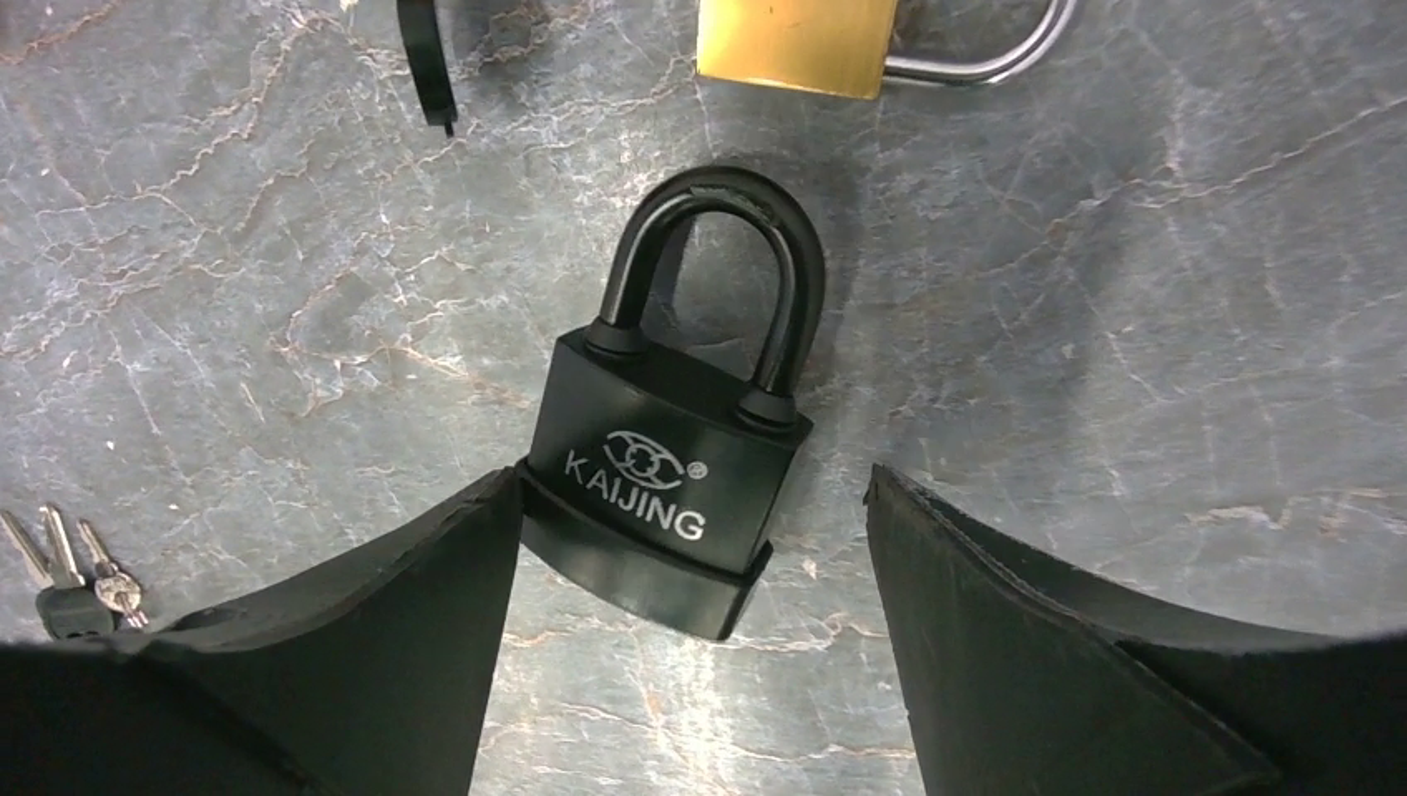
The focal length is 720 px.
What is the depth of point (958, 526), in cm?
10.8
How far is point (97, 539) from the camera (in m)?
0.243
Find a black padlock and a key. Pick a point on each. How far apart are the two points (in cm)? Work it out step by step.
Black padlock: at (666, 438), depth ≈ 13.1 cm
Key: at (120, 589), depth ≈ 24.8 cm
Gap in the image plane ≈ 20.6 cm
Depth gap = 24.8 - 13.1 = 11.7 cm
Straight-line distance = √(gap in the image plane² + depth gap²) = √(20.6² + 11.7²) = 23.7 cm
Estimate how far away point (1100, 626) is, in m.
0.069
